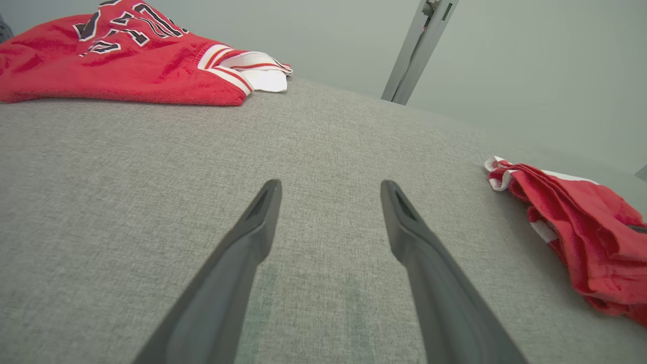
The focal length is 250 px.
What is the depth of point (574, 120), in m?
0.69
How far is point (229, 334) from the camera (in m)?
0.06
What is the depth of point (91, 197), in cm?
14.4
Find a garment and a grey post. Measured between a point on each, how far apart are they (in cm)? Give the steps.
Garment: pixel (582, 227), depth ≈ 16.4 cm
Grey post: pixel (419, 45), depth ≈ 58.8 cm
Difference in the image plane ≈ 35.2 cm
Depth difference = 58.8 − 16.4 = 42.4 cm
Straight-line distance = √(difference in the image plane² + depth difference²) = √(35.2² + 42.4²) = 55.1 cm
